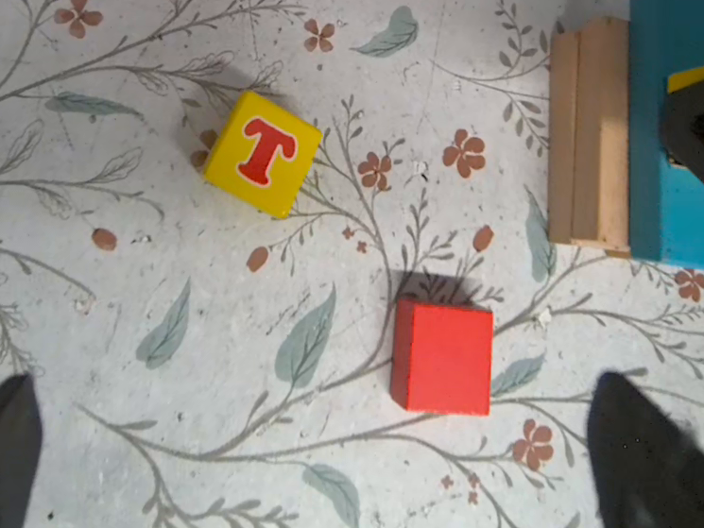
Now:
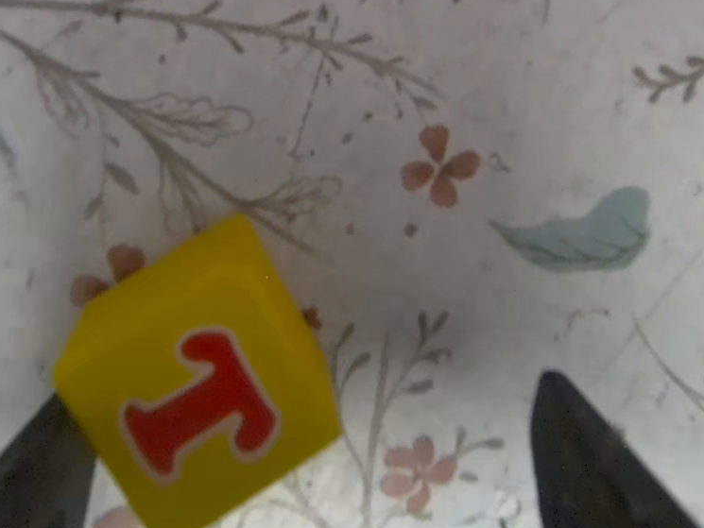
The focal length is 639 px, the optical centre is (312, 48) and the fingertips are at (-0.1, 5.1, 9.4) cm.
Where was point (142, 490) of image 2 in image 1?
[259, 197]
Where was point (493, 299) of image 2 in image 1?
[368, 79]
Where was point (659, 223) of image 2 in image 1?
[418, 16]
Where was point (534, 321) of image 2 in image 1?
[390, 80]
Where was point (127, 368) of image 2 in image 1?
[230, 154]
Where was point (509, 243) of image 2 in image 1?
[362, 53]
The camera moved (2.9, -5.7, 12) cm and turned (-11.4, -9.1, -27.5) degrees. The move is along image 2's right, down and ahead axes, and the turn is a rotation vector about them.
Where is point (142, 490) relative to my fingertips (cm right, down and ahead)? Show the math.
In image 1: (259, 197)
Lens distortion: small
Without the rotation = (259, 197) rotated by (11.4, 9.1, 27.5) degrees = (326, 55)
Parallax in y = 55 − 490 = -435 px
Pixels from centre = 55 − 48 = 7 px
Depth = (focal length × move down − pixels from centre × move ahead) / parallax = (639 × (-5.7) − 7 × 12) / (-435) = (-3642.3 − 84) / (-435) = -3726.3 / (-435) = 8.6 cm
Right of the camera ≈ -2.3 cm
Down from the camera ≈ 5.5 cm
From the fingertips = (right, down, depth) − fingertips = (-2.3, 5.5, 8.6) − (-0.1, 5.1, 9.4) = (-2.2, 0.4, -0.8) cm
Between the fingers? maybe
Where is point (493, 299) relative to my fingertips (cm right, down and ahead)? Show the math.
In image 1: (368, 79)
Lens distortion: small
Without the rotation = (368, 79) rotated by (11.4, 9.1, 27.5) degrees = (479, 3)
Parallax in y = 3 − 299 = -296 px
Pixels from centre = 3 − 48 = -45 px
Depth = (focal length × move down − pixels from centre × move ahead) / parallax = (639 × (-5.7) − (-45) × 12) / (-296) = (-3642.3 − (-540)) / (-296) = -3102.3 / (-296) = 10.5 cm
Right of the camera ≈ 3.0 cm
Down from the camera ≈ 3.9 cm
From the fingertips = (right, down, depth) − fingertips = (3.0, 3.9, 10.5) − (-0.1, 5.1, 9.4) = (3.1, -1.2, 1.1) cm
Between the fingers? maybe
